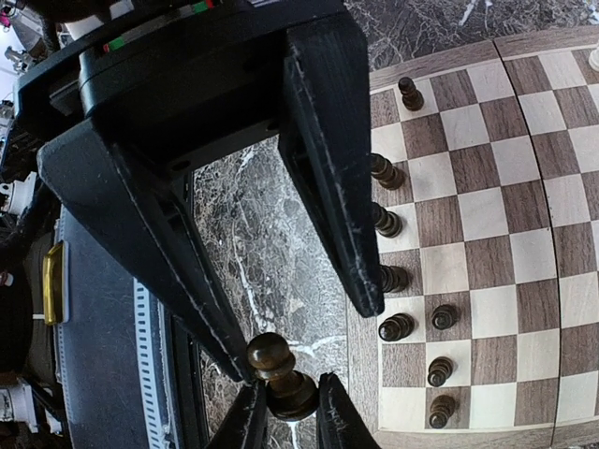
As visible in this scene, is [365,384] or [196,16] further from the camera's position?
[365,384]

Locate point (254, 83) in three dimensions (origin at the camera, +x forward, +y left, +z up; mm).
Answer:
(83, 10, 39)

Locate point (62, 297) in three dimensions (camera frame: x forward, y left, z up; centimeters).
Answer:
(52.6, 46.3, -14.7)

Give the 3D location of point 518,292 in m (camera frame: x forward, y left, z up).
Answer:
(0.156, -0.137, -0.040)

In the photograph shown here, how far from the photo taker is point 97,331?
0.443m

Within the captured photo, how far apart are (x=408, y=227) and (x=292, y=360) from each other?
150 mm

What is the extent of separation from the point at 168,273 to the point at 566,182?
21.7 cm

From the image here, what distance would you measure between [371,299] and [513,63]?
214 millimetres

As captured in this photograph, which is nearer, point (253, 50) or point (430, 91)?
point (253, 50)

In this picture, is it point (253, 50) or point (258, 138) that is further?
point (258, 138)

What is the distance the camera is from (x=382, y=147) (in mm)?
221

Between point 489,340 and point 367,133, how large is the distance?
16.4cm

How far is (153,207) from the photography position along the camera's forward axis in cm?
7.1

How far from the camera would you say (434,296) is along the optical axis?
18.5 cm

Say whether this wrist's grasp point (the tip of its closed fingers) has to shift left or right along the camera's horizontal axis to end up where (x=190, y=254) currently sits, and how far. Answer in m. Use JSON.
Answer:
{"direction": "left", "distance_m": 0.032}

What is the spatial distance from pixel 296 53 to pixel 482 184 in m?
0.167

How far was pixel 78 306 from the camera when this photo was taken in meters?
0.497

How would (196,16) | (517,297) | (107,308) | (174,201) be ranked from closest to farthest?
(196,16), (174,201), (517,297), (107,308)

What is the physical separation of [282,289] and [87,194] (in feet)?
0.744

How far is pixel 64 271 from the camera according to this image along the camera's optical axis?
21.02 inches

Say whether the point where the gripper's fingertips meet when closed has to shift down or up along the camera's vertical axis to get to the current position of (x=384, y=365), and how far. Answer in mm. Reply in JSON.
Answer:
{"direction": "down", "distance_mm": 42}

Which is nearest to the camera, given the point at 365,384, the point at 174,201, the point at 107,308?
the point at 174,201

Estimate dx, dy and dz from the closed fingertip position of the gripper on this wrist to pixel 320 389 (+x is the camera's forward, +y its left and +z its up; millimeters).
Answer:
(-9, -8, 4)

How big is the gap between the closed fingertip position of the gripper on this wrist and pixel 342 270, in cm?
4.1

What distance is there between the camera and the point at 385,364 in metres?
0.194

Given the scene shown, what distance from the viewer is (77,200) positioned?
0.200 ft

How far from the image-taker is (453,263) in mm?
182
